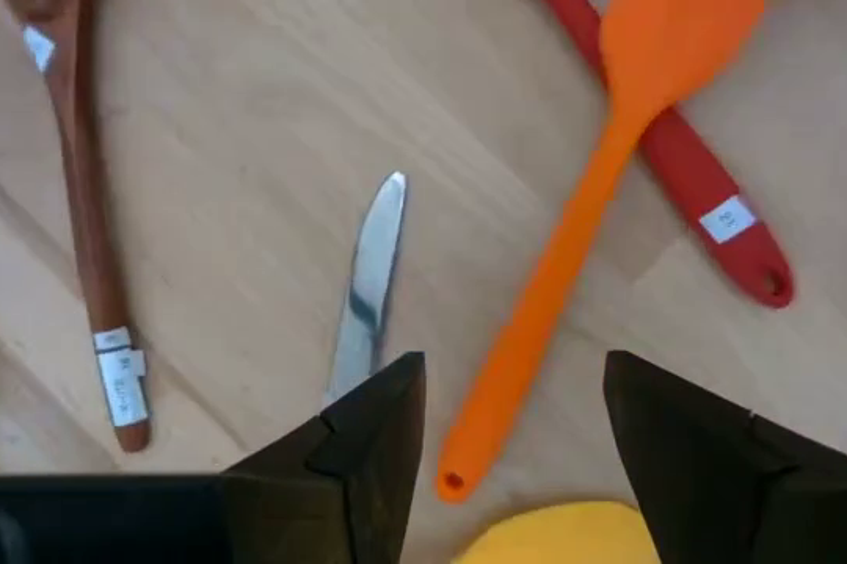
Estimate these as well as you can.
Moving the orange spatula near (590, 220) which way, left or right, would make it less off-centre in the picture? Left
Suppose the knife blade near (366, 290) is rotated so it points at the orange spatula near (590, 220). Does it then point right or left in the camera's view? Right
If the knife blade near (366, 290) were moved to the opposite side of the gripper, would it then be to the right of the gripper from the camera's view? Yes
